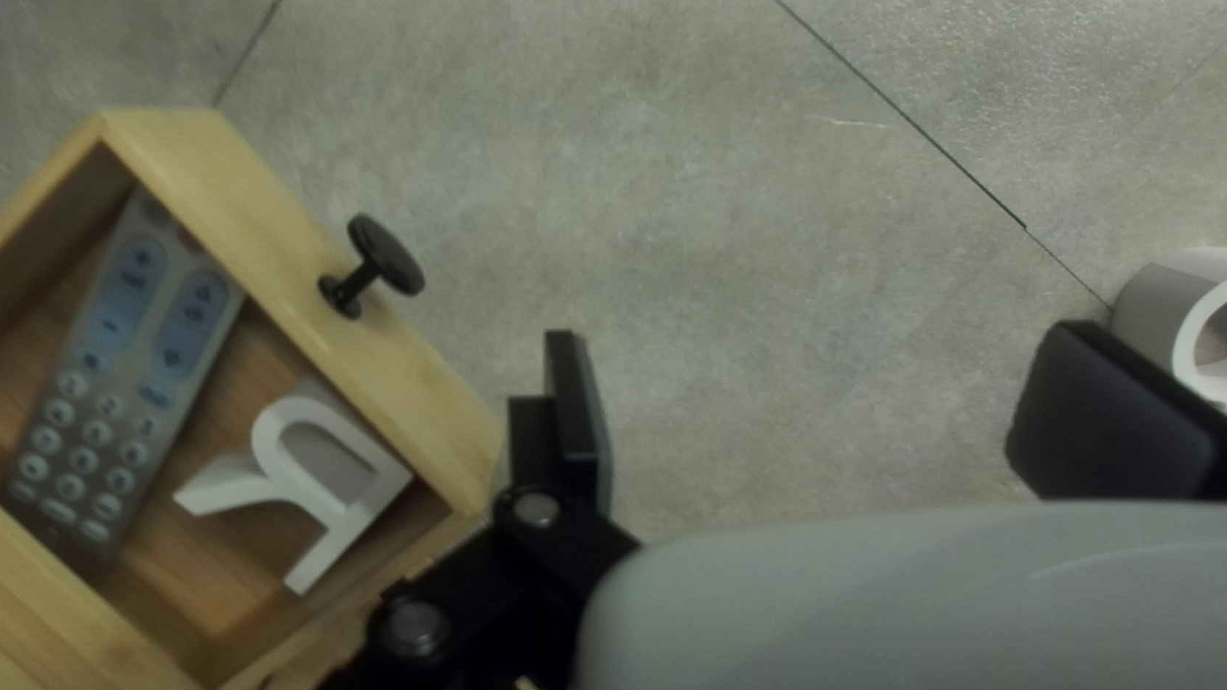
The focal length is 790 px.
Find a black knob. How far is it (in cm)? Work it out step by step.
Pixel: (384, 255)
Endpoints: (334, 307), (399, 241)
Size in pixels = √((399 - 334)² + (307 - 241)²) = 93 px
Actual size ≈ 3.0 cm
Depth = focal length × actual size / size in pixels = 790 × 3.0 / 93 = 25.5 cm
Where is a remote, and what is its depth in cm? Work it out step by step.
Pixel: (130, 384)
Endpoints: (58, 357), (186, 417)
Size in pixels = √((186 - 58)² + (417 - 357)²) = 141 px
Actual size ≈ 4.8 cm
Depth = focal length × actual size / size in pixels = 790 × 4.8 / 141 = 26.9 cm
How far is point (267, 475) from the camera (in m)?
0.268
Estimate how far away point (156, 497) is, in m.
0.305
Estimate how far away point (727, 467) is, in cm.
37.9
